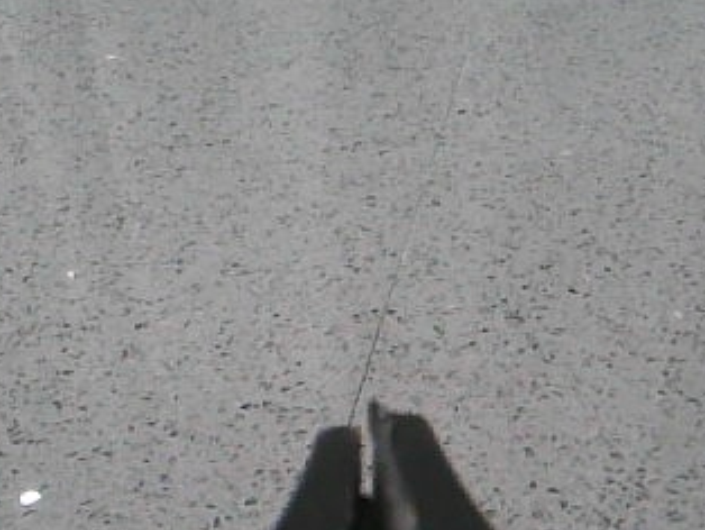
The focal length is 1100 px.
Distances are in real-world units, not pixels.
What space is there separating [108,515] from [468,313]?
130mm

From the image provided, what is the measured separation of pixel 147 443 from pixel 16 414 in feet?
0.136

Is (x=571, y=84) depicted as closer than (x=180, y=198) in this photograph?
No

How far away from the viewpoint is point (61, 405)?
334 millimetres

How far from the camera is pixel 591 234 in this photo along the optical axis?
393 millimetres

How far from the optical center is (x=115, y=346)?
352 millimetres

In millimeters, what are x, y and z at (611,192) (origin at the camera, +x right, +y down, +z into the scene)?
(97, -27, 413)

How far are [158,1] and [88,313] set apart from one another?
0.720ft

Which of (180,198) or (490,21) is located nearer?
(180,198)

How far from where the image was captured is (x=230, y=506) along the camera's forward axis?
1.004ft

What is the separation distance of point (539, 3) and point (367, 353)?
0.250 m

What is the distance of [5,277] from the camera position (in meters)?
0.378

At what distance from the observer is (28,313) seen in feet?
1.197

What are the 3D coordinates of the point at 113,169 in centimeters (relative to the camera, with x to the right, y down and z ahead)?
(-9.2, -3.7, 42.6)

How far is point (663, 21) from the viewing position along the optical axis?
1.682 ft

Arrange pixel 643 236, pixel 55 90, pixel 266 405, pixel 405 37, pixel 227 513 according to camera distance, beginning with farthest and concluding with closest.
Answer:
pixel 405 37
pixel 55 90
pixel 643 236
pixel 266 405
pixel 227 513

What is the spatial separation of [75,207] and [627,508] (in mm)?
222

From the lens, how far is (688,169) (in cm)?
42.3

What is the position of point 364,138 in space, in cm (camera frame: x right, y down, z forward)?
(0.5, -5.1, 44.1)

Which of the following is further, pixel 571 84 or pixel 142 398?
pixel 571 84

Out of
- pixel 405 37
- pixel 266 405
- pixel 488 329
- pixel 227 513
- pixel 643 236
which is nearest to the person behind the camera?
pixel 227 513

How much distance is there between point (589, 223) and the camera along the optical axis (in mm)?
399

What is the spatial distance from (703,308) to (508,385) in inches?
2.97
